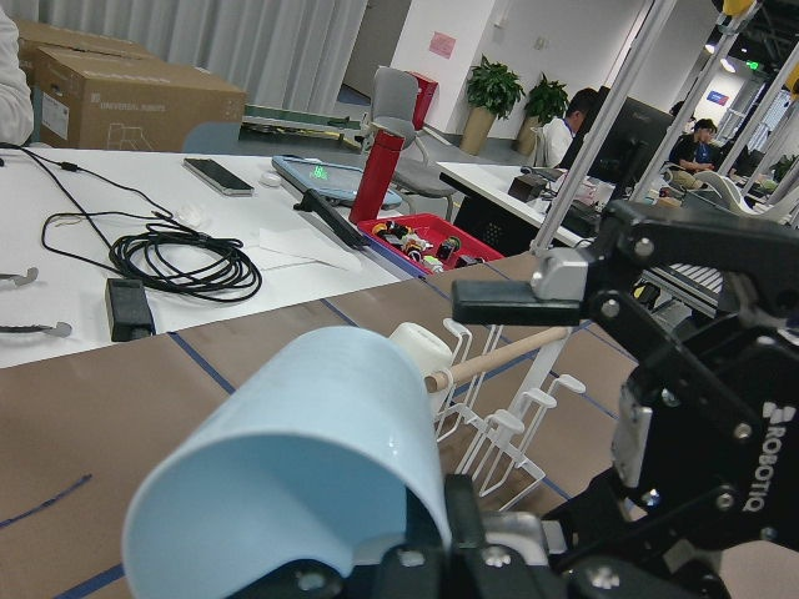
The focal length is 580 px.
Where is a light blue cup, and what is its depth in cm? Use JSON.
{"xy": [297, 471], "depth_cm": 17.3}
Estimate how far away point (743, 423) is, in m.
0.172
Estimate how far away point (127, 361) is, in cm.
58.9
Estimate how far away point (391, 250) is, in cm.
120.4
